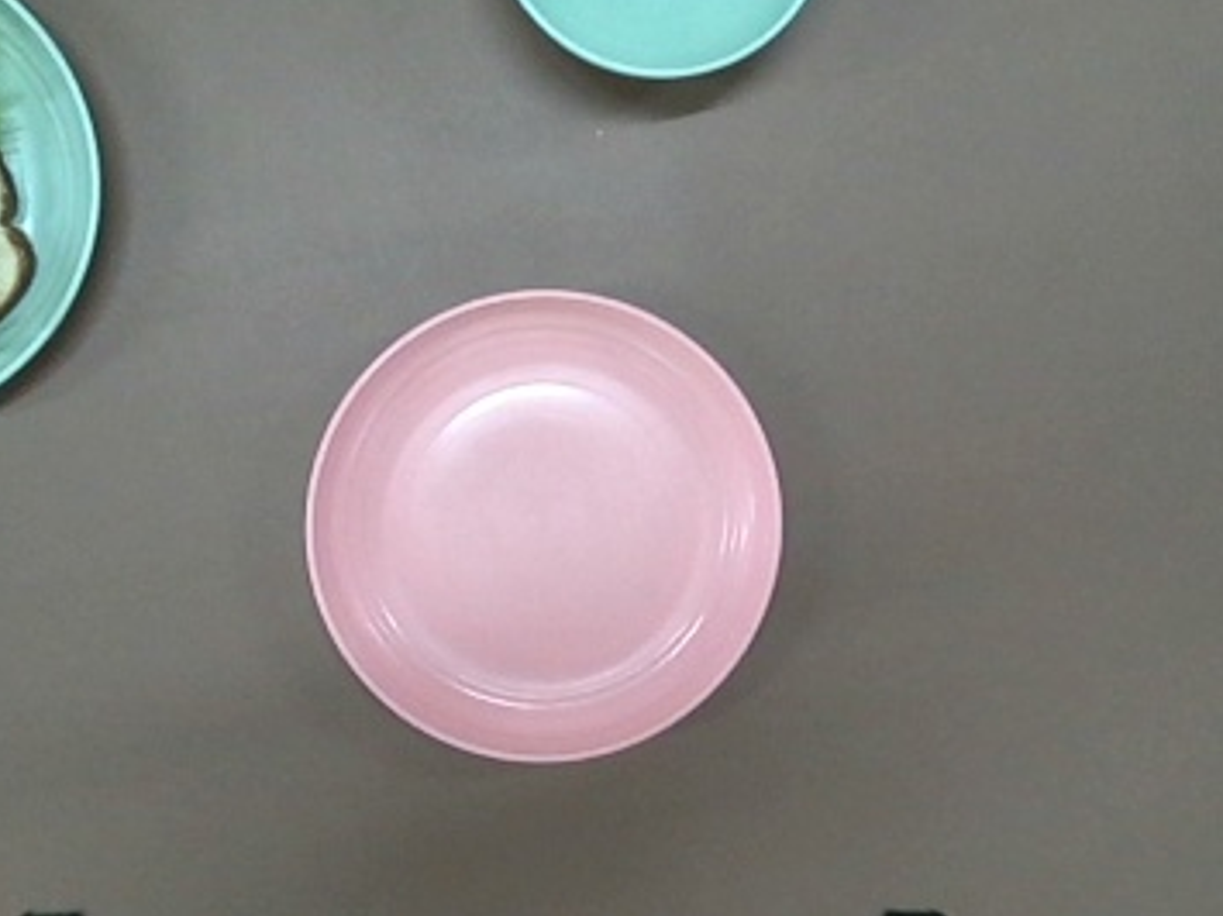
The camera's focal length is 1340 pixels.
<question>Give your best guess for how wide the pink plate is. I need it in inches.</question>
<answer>7.8in</answer>
